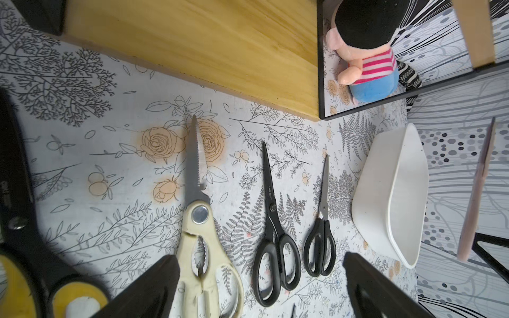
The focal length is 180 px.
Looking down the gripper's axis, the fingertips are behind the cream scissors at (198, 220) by 5.7 cm.
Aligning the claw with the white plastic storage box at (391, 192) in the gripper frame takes 21.2 cm to the right and 8.3 cm down.
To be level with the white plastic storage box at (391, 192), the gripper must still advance 16.8 cm.
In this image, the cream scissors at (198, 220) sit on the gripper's left.
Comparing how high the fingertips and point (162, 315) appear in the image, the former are higher.
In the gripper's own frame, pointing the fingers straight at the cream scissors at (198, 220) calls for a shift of 5.2 cm to the left and 2.8 cm down.
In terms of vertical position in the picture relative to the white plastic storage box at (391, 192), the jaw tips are further down.
